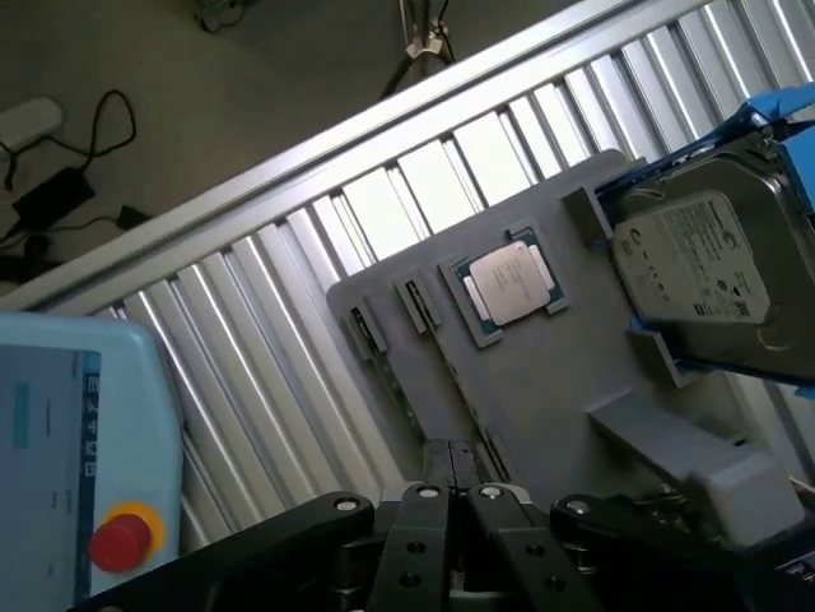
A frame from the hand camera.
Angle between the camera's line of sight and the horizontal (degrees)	88°
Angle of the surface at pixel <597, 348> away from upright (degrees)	90°
